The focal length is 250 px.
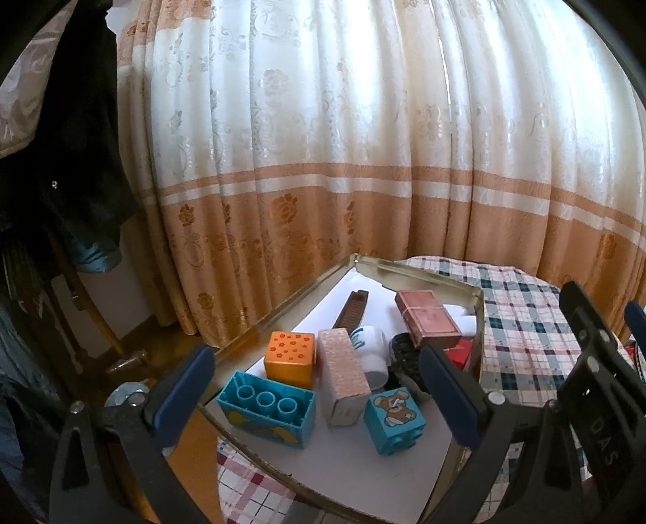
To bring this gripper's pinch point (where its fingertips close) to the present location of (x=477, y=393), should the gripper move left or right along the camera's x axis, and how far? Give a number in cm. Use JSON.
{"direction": "right", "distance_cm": 5.4}

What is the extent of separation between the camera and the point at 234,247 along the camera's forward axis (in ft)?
2.329

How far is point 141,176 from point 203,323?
66.6 centimetres

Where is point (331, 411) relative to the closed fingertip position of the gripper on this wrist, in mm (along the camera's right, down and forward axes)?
(11, 63, 28)

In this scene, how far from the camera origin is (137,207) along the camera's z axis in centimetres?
58.3

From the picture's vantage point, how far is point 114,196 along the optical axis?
0.458 m

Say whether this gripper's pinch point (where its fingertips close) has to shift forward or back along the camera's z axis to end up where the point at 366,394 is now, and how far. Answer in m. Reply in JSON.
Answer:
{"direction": "forward", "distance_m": 0.021}

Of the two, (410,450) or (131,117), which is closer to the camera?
(410,450)

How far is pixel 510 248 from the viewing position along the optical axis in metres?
0.403

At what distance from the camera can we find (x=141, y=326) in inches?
42.92

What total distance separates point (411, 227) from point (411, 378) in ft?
1.371

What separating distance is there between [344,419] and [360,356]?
0.184ft

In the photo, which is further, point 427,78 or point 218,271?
point 218,271

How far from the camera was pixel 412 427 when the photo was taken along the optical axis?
0.132m

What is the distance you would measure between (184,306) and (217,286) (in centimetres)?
27.3

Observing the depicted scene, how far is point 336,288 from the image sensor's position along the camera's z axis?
0.334 metres

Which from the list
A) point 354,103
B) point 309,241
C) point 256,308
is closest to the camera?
point 354,103

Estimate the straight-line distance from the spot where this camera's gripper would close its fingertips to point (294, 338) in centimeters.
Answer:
8.1

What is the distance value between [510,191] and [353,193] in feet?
1.147

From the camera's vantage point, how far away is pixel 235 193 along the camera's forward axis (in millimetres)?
641

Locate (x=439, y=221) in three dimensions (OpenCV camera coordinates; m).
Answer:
(0.262, -0.115, 0.466)

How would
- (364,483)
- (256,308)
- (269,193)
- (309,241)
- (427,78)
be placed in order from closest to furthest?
(364,483)
(427,78)
(269,193)
(309,241)
(256,308)

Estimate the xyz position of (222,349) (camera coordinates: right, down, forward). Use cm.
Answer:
(-7.6, 6.0, 18.5)

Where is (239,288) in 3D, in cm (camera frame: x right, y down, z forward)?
(-24.7, 4.0, 77.4)

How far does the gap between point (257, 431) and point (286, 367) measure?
2.23 inches

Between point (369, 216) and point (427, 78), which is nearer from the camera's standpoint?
point (427, 78)

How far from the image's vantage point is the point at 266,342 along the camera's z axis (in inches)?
9.26
